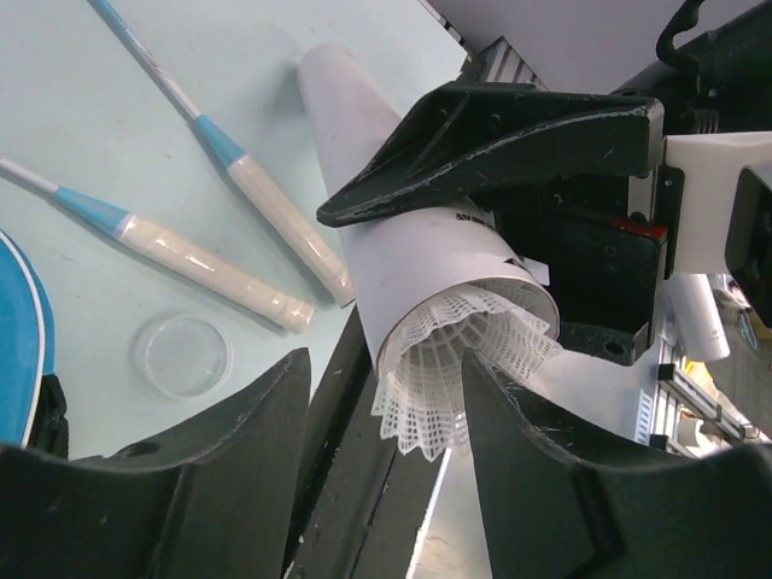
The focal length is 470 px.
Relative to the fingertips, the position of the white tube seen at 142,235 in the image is higher.
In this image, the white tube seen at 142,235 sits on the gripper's left.
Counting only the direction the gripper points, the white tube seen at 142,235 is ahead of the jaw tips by 174 millimeters.
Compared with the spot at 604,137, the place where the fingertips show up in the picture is lower.
